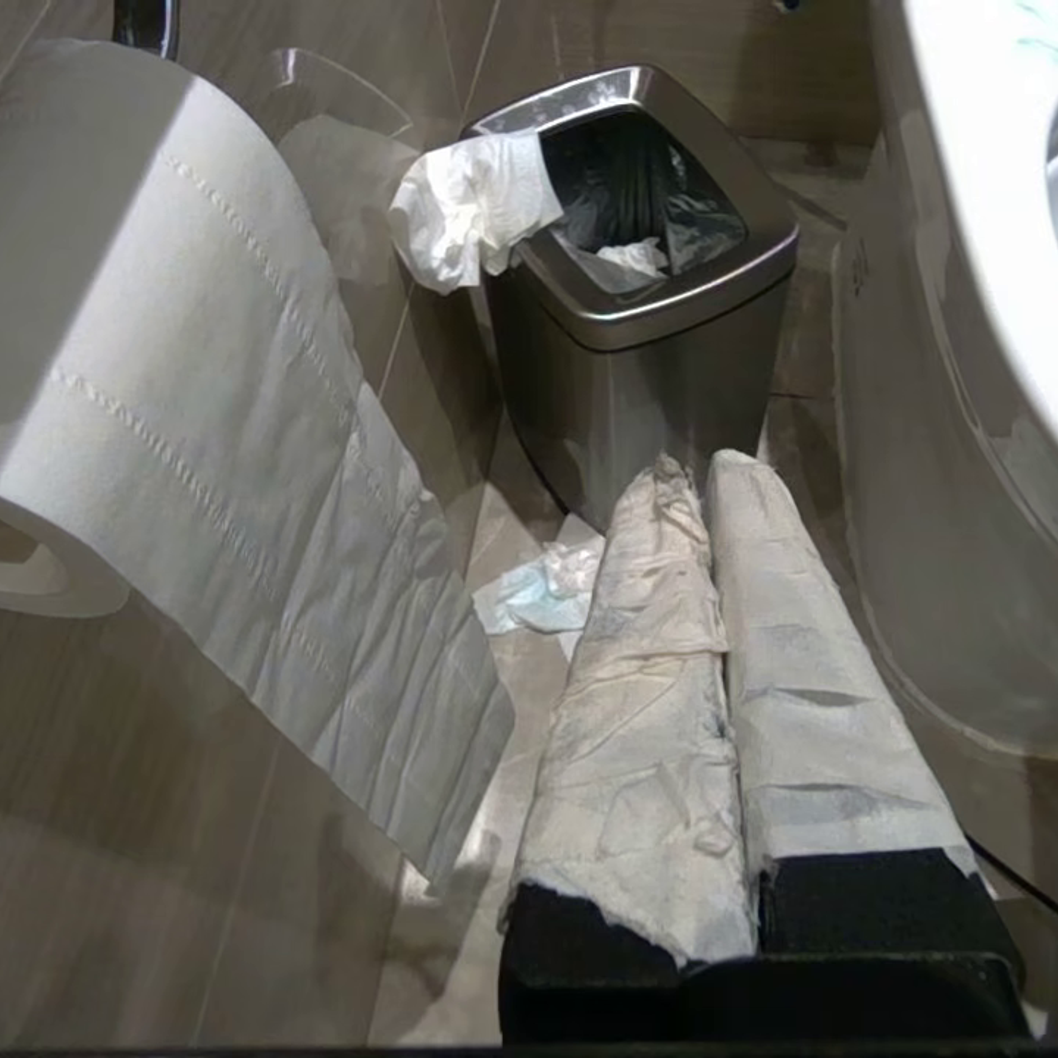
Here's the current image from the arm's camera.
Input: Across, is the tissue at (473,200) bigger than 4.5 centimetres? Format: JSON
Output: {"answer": true}
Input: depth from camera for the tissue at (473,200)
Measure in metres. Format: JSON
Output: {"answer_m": 0.637}
